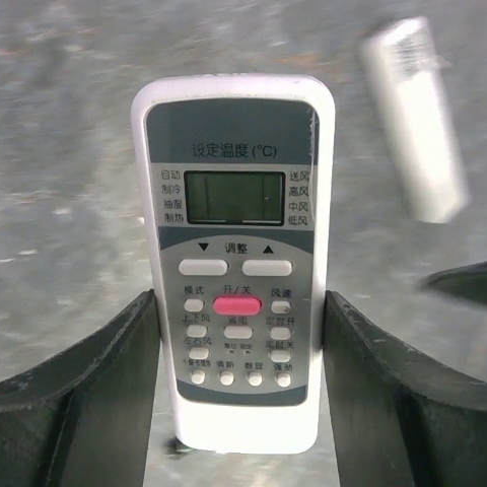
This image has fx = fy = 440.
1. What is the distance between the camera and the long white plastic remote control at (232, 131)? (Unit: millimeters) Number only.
110
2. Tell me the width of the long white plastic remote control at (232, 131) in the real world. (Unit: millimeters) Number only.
51
